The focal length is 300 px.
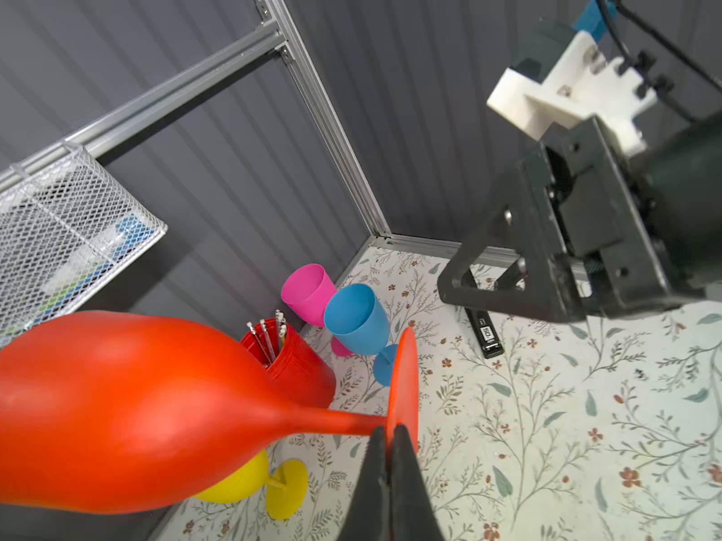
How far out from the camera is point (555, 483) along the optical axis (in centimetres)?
33.5

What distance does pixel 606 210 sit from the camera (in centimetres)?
9.6

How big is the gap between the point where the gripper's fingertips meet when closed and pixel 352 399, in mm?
464

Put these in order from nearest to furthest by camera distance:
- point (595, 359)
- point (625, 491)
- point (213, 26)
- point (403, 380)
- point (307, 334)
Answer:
point (403, 380) < point (625, 491) < point (595, 359) < point (213, 26) < point (307, 334)

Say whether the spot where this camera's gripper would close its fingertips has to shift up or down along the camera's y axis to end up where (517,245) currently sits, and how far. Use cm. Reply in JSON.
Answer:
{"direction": "up", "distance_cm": 6.1}

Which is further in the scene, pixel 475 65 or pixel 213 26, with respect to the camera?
pixel 213 26

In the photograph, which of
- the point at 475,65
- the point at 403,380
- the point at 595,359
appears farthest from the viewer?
the point at 475,65

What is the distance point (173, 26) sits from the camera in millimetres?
471

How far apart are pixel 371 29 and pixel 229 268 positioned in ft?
1.486

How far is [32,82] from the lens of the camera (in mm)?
389

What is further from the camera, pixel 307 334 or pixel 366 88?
pixel 307 334

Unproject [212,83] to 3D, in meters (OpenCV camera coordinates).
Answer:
(-0.226, -0.270, 0.493)

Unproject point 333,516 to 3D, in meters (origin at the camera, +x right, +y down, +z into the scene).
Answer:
(-0.036, 0.319, 0.425)

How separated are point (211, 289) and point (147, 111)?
0.885 feet

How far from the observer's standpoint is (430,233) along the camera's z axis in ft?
2.464

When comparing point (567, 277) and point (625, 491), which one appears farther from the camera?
point (625, 491)

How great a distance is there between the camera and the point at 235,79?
1.781 feet

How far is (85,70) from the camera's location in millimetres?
417

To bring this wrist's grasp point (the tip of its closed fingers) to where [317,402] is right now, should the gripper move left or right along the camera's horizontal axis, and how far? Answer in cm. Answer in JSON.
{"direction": "left", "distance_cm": 7.9}

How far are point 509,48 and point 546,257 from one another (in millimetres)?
405

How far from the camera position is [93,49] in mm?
418

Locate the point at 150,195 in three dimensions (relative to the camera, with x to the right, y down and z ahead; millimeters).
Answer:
(-312, -105, 487)

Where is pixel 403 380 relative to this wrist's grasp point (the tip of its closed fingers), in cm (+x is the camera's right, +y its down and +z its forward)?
(0.7, -1.5, 1.0)

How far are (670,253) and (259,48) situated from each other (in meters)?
0.627

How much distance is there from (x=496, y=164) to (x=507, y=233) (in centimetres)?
43.3

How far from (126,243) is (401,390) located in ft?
1.294

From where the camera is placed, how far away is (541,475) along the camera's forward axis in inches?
13.59
